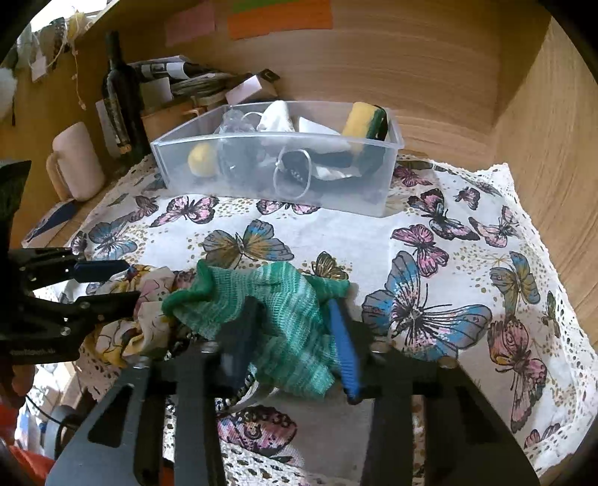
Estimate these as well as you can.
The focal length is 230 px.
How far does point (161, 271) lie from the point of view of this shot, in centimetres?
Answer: Approximately 15.3 cm.
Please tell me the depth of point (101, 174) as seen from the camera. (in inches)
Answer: The camera is 12.7 in from point (101, 174).
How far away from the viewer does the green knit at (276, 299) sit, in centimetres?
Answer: I'd say 11.6 cm.
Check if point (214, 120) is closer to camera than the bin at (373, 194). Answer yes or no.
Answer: no
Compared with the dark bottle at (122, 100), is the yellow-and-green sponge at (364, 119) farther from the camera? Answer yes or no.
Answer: no
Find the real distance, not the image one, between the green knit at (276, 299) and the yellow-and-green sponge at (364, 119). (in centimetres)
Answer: Best guess: 19.2 cm.
